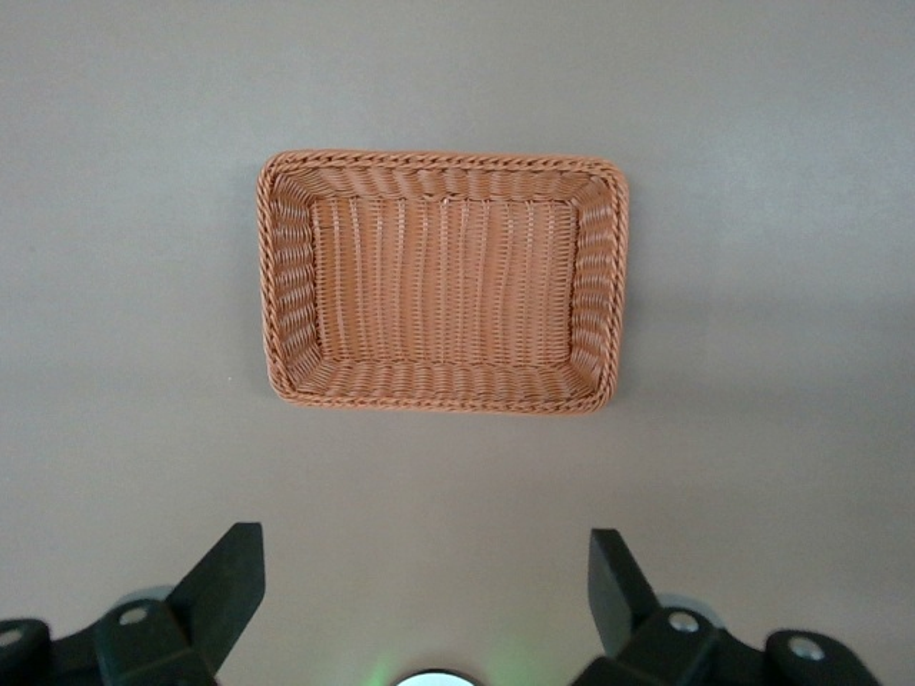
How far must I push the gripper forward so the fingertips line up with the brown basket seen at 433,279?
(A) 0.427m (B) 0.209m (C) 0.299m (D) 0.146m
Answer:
(A)
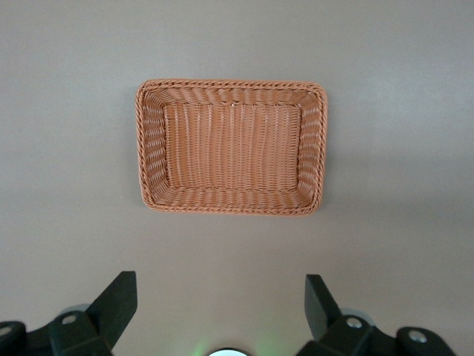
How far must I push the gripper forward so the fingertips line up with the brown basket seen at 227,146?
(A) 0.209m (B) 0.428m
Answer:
(B)
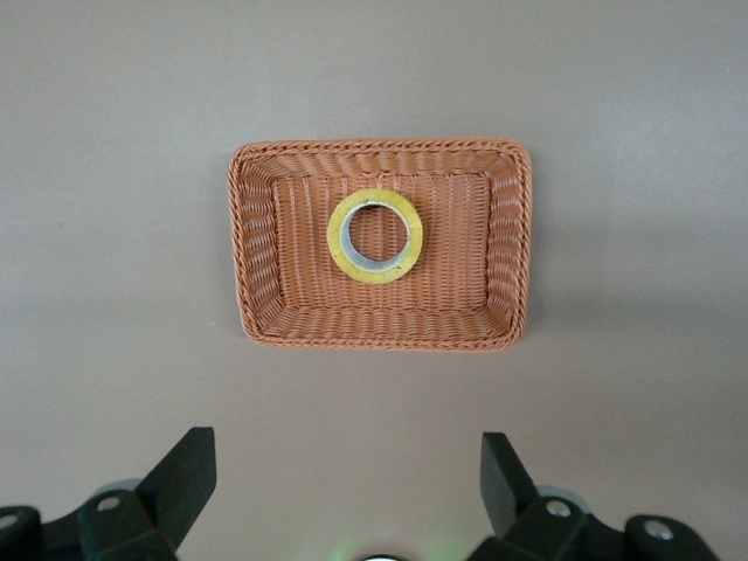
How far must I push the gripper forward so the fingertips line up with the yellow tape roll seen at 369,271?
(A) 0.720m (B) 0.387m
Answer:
(B)
